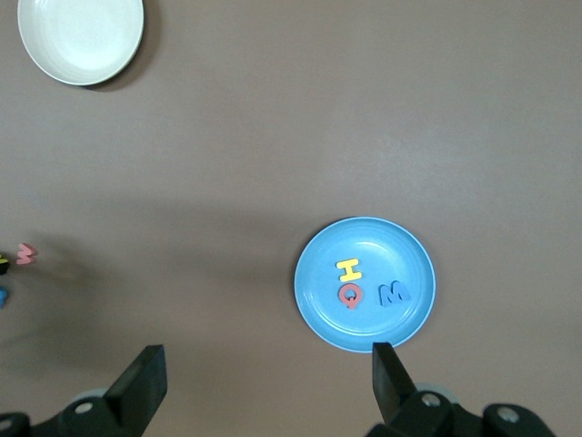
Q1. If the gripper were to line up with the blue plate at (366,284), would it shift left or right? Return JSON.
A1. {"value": "right"}

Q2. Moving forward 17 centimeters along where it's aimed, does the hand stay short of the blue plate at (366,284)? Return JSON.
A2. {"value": true}

